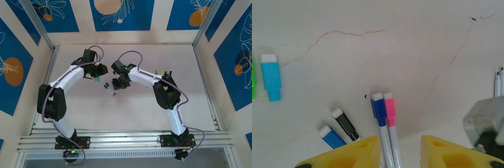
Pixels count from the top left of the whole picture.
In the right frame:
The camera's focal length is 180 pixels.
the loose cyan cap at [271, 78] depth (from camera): 15.6 centimeters.
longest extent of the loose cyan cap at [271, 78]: 4.3 centimeters.
